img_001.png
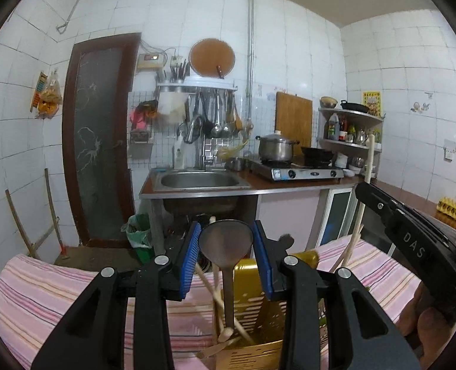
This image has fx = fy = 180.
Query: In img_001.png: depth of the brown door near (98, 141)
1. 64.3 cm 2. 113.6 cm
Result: 2
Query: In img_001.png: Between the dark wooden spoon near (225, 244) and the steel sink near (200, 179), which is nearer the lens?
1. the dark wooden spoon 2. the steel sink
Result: 1
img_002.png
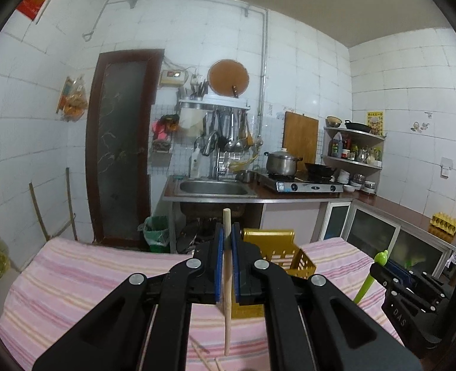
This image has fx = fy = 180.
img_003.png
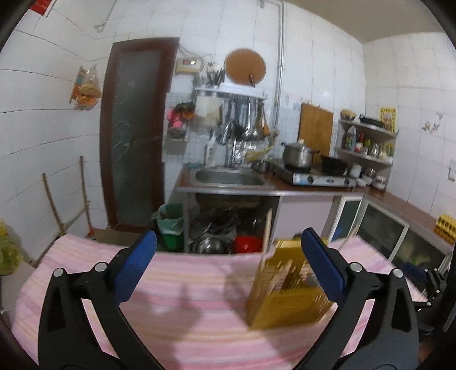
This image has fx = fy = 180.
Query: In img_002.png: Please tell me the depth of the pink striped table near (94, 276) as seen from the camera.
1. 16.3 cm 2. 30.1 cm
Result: 2
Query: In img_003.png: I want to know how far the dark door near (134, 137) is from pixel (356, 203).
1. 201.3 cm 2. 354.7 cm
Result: 1
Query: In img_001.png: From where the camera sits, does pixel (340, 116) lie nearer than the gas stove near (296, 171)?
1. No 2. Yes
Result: 1
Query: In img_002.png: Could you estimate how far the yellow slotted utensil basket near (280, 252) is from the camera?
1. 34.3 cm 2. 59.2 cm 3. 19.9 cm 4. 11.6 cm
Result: 1
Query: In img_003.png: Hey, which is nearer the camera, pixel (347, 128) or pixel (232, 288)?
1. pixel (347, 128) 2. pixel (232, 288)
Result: 2
